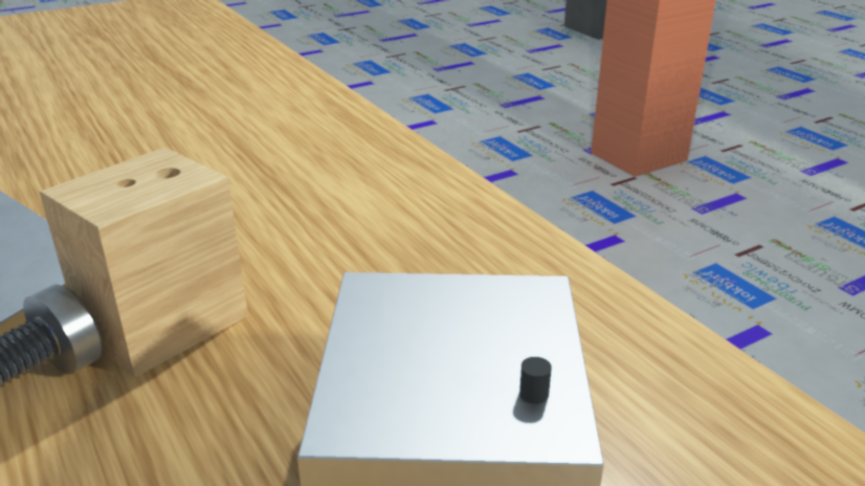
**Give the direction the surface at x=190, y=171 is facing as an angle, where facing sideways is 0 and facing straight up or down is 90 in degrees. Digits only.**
90

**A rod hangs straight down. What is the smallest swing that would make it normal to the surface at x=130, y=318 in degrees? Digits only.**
90

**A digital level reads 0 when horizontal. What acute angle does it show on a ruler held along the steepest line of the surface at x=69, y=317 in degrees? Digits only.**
47

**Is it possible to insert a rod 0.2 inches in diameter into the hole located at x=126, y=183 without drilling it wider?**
yes

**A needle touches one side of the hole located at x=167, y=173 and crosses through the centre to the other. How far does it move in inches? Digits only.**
0.4

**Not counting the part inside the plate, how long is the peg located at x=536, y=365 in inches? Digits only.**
0.4

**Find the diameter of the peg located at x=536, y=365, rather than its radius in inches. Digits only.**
0.4

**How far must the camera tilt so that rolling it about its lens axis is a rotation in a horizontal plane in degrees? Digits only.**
59

